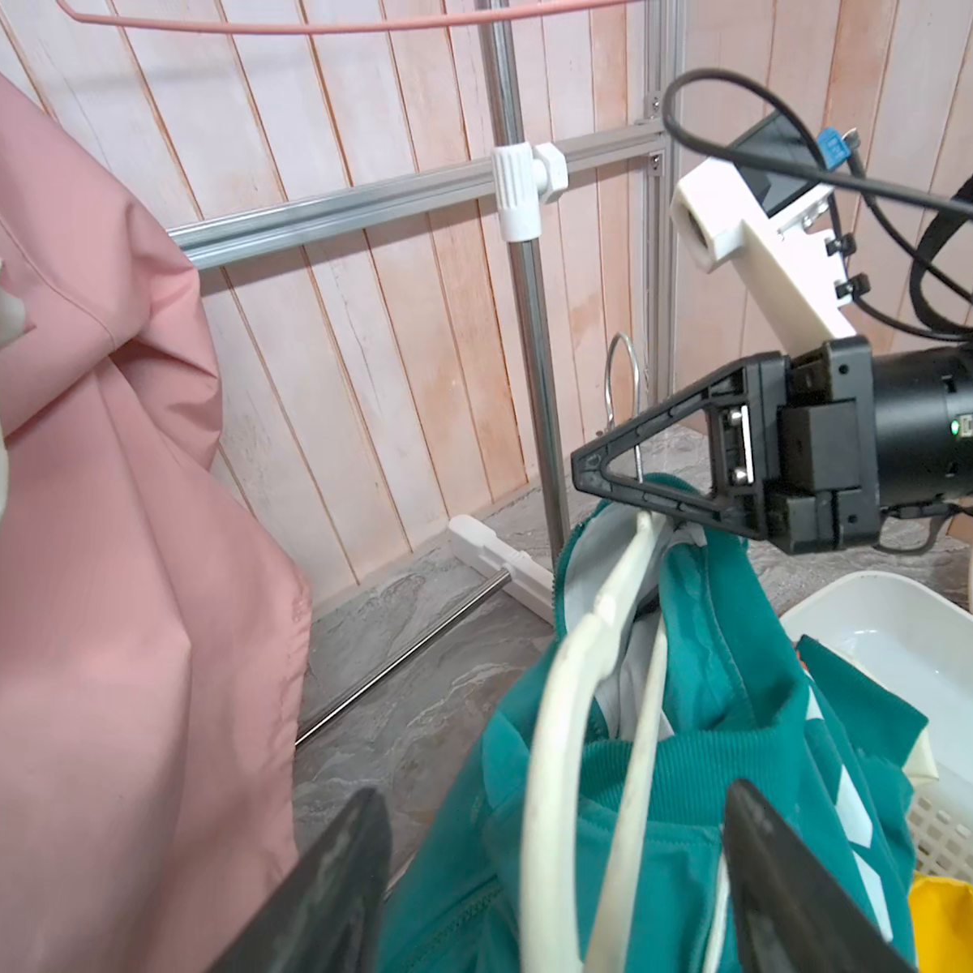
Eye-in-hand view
Input: How far do the arm's fingertips sit from the teal jacket?
Output: Roughly 6.9 in
